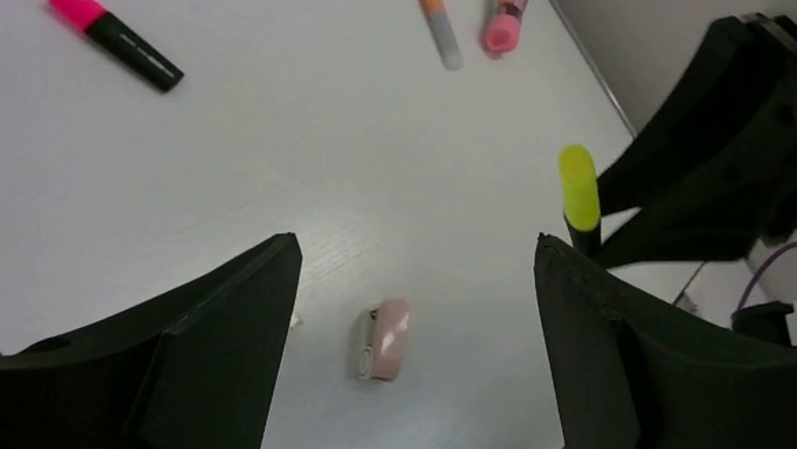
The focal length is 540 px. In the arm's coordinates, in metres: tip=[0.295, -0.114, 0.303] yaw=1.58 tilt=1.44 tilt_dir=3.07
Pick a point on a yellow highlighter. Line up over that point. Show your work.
Yellow highlighter: pixel (578, 177)
Going straight down, the gripper lands at: (202, 398)
Gap right in the image ≈ 0.091 m
Gap up in the image ≈ 0.058 m
Image right, in the arm's axes = (cos(yaw), sin(yaw)) = (cos(1.58), sin(1.58)) = (-0.009, 1.000)
Image up, in the arm's axes = (-sin(yaw), cos(yaw)) = (-1.000, -0.009)
Move = gap right × image right + gap up × image up = 0.091 × (-0.009, 1.000) + 0.058 × (-1.000, -0.009) = (-0.059, 0.090) m
Target = tip + move = (0.295, -0.114) + (-0.059, 0.090) = (0.236, -0.024) m
Distance to move = √((-0.059)² + 0.090²) = 0.108 m
Lined up to begin with (within 0.02 m)? 0.108 ≥ 0.02, so no
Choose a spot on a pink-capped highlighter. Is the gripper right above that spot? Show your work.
Pink-capped highlighter: pixel (69, 0)
Going straight down, the gripper lands at: (202, 398)
Gap right in the image ≈ -0.161 m
Gap up in the image ≈ 0.267 m
Image right, in the arm's axes = (cos(yaw), sin(yaw)) = (cos(1.58), sin(1.58)) = (-0.009, 1.000)
Image up, in the arm's axes = (-sin(yaw), cos(yaw)) = (-1.000, -0.009)
Move = gap right × image right + gap up × image up = -0.161 × (-0.009, 1.000) + 0.267 × (-1.000, -0.009) = (-0.266, -0.163) m
Target = tip + move = (0.295, -0.114) + (-0.266, -0.163) = (0.029, -0.277) m
Distance to move = √((-0.266)² + (-0.163)²) = 0.312 m
Lined up (within 0.02 m)? 0.312 ≥ 0.02, so no
